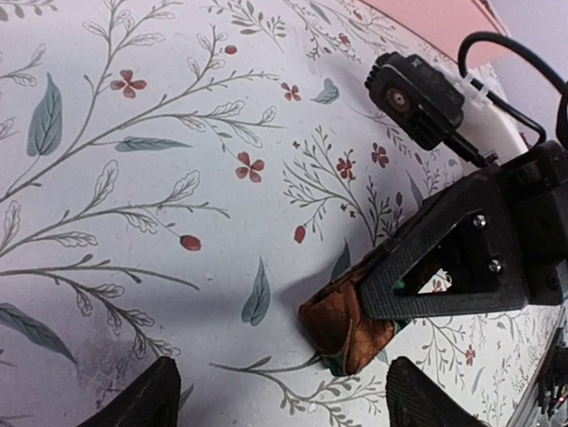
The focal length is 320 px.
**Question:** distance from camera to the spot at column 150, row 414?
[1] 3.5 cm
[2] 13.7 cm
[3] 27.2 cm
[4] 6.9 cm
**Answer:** [4]

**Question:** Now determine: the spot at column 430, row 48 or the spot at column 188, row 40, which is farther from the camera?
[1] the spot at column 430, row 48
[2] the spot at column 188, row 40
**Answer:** [1]

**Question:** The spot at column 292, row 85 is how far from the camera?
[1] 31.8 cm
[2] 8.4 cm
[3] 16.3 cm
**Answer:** [3]

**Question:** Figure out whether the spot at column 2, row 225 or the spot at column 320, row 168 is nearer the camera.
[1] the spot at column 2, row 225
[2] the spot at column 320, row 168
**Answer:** [1]

